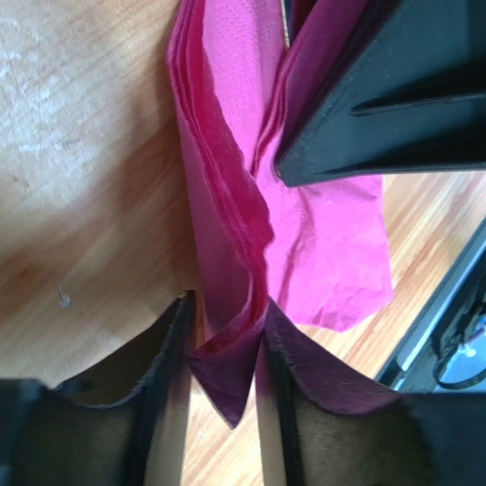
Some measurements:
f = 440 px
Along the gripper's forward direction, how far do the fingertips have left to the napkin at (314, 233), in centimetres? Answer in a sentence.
Depth-wise, along the approach, the napkin at (314, 233) lies in front of the fingers by 4.5 cm.
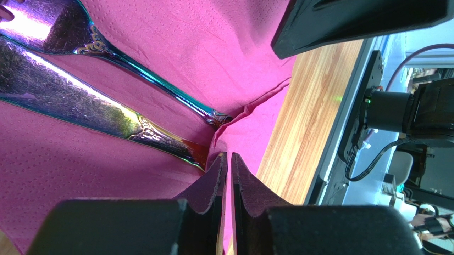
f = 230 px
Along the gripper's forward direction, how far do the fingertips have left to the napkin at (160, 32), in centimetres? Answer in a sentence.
Depth-wise, along the approach, the napkin at (160, 32) lies in front of the fingers by 2.7 cm.
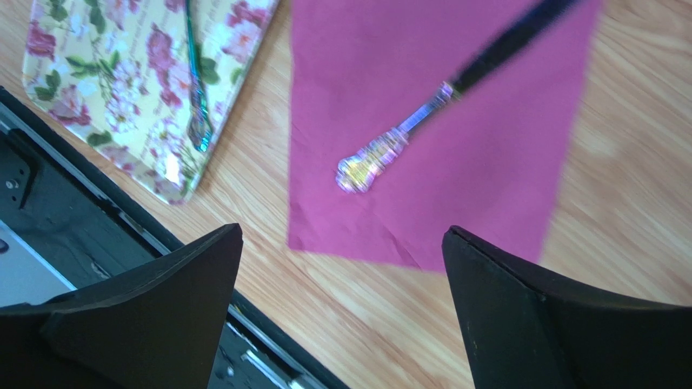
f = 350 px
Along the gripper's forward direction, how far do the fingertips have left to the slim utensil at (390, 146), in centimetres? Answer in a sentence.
Depth-wise, along the approach, the slim utensil at (390, 146) lies in front of the fingers by 11.2 cm.
